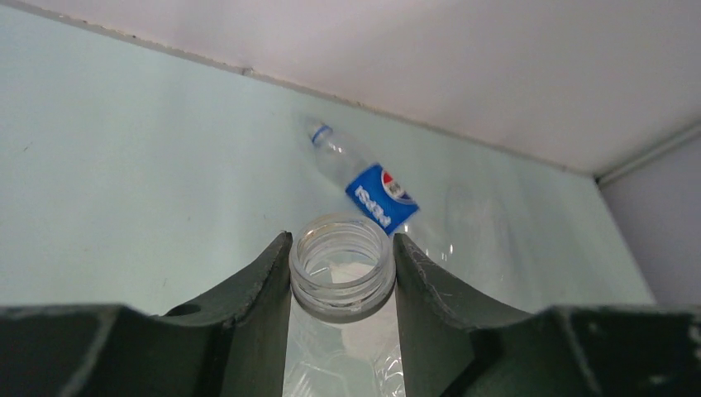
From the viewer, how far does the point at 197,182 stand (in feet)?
1.233

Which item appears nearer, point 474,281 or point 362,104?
point 474,281

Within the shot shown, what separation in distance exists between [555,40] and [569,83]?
0.343 feet

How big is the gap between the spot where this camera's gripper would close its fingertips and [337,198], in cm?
29.8

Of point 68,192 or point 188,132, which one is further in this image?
point 188,132

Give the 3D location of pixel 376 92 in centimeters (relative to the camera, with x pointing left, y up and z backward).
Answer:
(-3.7, 16.8, -55.7)

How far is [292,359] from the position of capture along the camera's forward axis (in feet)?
1.078

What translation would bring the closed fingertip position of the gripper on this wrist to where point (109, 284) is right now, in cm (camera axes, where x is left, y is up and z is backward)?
(20.2, -5.4, -14.6)

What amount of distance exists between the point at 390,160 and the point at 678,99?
0.558 m

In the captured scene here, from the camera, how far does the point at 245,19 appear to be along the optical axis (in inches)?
17.27

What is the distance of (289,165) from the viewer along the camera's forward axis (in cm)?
44.1

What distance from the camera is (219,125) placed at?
425 mm

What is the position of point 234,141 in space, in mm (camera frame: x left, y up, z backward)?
(141, 69, -423)

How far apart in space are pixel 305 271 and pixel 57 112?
0.370 m

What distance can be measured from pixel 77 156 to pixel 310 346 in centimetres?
28.8

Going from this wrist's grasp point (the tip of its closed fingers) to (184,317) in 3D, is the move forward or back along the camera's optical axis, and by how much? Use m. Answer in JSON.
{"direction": "back", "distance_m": 0.083}

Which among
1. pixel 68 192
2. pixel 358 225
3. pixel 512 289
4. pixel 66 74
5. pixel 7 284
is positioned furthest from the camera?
pixel 512 289

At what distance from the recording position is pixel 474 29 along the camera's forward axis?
480 millimetres

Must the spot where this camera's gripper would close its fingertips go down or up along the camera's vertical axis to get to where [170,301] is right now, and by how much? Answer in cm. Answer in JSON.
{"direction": "down", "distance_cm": 7.2}

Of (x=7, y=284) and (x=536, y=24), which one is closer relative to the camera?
(x=7, y=284)

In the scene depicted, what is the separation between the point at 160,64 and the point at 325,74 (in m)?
0.215

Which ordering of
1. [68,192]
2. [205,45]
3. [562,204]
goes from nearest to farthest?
1. [68,192]
2. [205,45]
3. [562,204]

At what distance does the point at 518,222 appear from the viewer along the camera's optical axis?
1.939 ft

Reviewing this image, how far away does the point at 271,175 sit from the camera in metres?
0.421

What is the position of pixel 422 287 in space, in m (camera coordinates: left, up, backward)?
(-0.018, -0.023, -0.092)

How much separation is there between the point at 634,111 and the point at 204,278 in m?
0.771

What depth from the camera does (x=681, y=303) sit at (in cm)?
67.1
